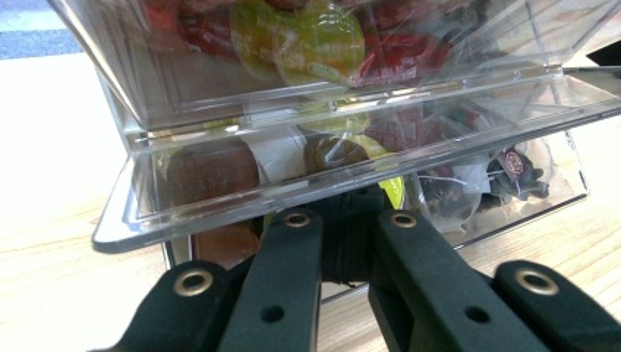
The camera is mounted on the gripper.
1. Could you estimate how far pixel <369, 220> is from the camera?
9.0 centimeters
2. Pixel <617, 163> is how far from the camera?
35.6 centimeters
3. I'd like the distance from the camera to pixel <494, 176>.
21.4 centimeters
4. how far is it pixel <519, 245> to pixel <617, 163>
20.1 centimeters
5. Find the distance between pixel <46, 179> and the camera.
23.6 centimeters
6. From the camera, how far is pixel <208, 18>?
13.8 centimeters
